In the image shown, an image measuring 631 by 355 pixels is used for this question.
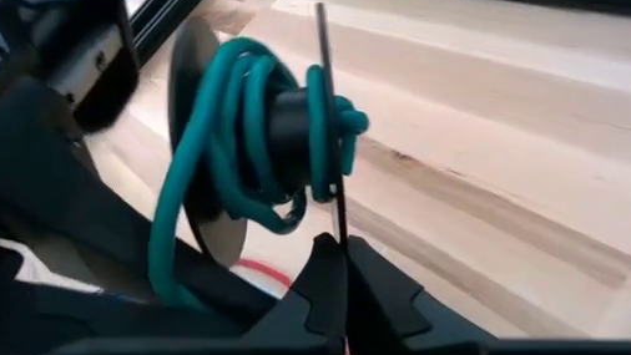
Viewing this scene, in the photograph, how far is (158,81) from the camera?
45.1 centimetres

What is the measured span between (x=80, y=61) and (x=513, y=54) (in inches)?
10.10

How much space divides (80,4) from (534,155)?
9.04 inches

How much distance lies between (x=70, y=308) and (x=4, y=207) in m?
0.03

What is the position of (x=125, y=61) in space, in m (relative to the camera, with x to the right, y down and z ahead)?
(-0.072, -0.044, 0.152)

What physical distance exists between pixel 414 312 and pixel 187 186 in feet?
0.18

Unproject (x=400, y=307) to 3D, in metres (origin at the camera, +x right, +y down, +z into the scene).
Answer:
(0.014, 0.021, 0.066)

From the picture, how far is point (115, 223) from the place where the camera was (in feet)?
0.29

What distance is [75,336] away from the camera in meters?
0.08

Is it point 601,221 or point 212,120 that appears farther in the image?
point 601,221

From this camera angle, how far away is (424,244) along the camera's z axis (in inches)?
9.26

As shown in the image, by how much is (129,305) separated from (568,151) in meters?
0.23

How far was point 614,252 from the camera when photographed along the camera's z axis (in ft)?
0.64

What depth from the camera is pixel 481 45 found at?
0.936ft

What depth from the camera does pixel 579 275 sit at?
0.640 feet

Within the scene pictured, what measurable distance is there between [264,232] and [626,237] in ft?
0.68

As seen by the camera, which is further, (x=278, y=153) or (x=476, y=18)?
(x=476, y=18)

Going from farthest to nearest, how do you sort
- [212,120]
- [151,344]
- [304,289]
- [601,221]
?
1. [601,221]
2. [212,120]
3. [304,289]
4. [151,344]

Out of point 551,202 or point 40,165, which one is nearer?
point 40,165

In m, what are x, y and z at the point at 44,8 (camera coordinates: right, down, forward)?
(-0.073, -0.045, 0.106)

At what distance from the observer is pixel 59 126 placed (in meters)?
0.09

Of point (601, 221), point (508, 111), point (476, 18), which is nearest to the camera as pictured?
point (601, 221)

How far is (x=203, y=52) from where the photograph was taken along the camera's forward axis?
10.8 cm
